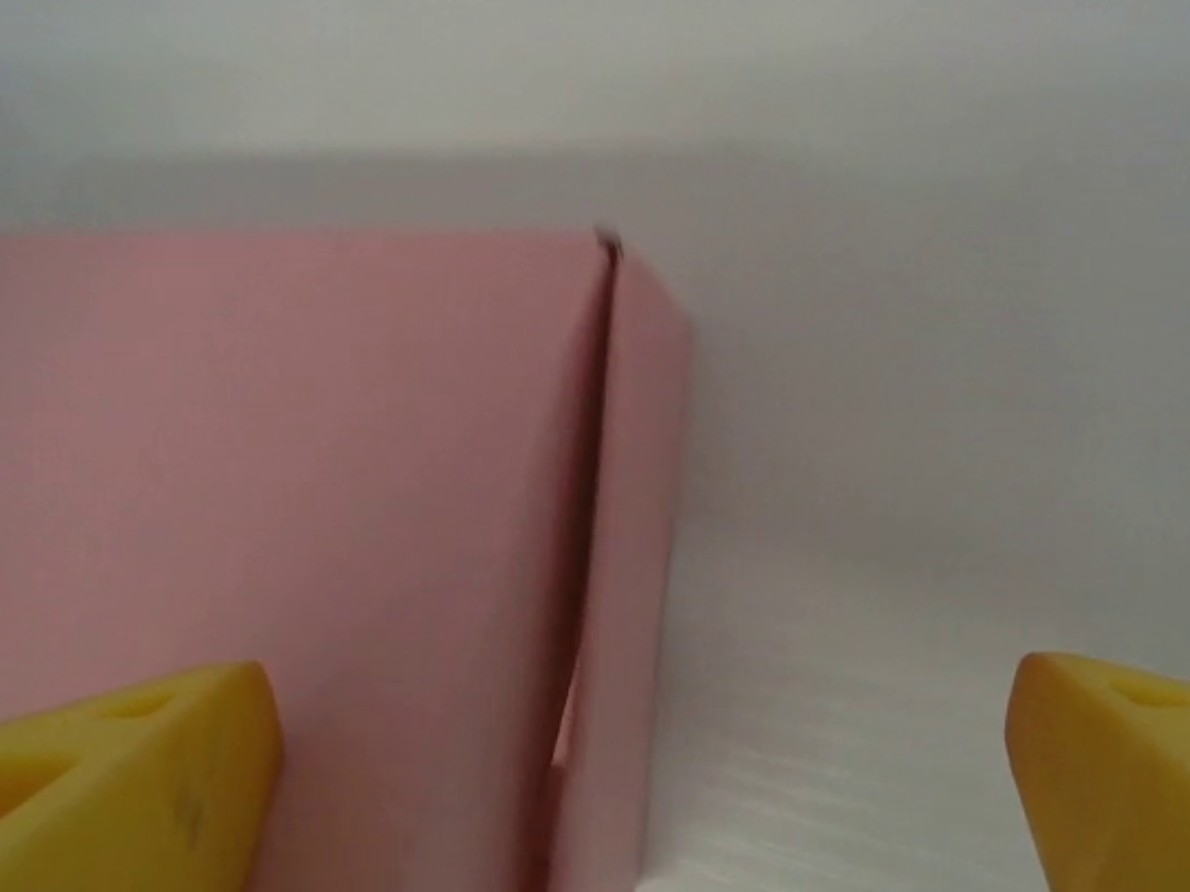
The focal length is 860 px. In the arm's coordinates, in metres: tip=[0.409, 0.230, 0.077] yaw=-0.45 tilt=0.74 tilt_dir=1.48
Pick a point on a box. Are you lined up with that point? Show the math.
Box: pixel (261, 487)
Going straight down, the gripper lands at: (748, 655)
Offset right in the image ≈ -0.056 m
Offset up in the image ≈ 0.025 m
Image right, in the arm's axes = (cos(yaw), sin(yaw)) = (cos(-0.45), sin(-0.45)) = (0.900, -0.435)
Image up, in the arm's axes = (-sin(yaw), cos(yaw)) = (0.435, 0.900)
Move = offset right × image right + offset up × image up = -0.056 × (0.900, -0.435) + 0.025 × (0.435, 0.900) = (-0.040, 0.047) m
Target = tip + move = (0.409, 0.230) + (-0.040, 0.047) = (0.369, 0.277) m
Length of the move = √((-0.040)² + 0.047²) = 0.062 m
Lined up (within 0.02 m)? 0.062 ≥ 0.02, so no
